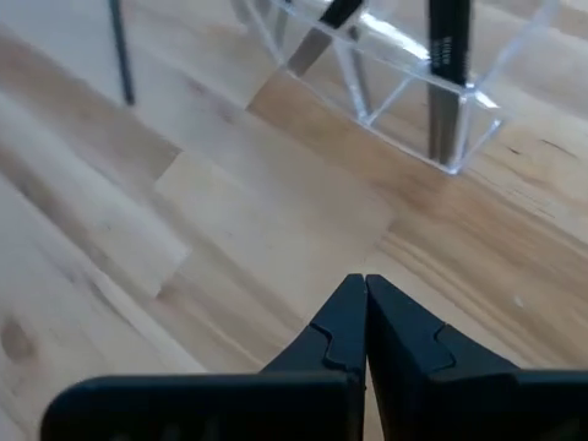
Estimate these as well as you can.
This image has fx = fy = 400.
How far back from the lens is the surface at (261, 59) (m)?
around 0.263 m
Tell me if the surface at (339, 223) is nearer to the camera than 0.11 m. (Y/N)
N
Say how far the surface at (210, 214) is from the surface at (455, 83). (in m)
around 0.152 m
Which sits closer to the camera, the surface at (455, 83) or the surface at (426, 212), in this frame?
the surface at (455, 83)
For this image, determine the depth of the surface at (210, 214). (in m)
around 0.242 m
